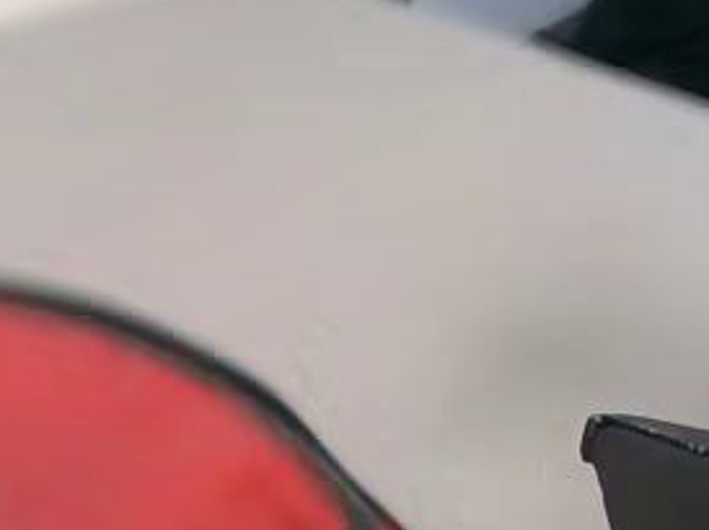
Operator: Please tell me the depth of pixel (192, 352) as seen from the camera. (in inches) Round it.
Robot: 12
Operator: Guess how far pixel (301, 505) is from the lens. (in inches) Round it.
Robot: 10
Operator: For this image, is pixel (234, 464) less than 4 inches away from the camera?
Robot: no
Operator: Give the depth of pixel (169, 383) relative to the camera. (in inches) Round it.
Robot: 11
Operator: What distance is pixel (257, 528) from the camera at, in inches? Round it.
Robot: 9
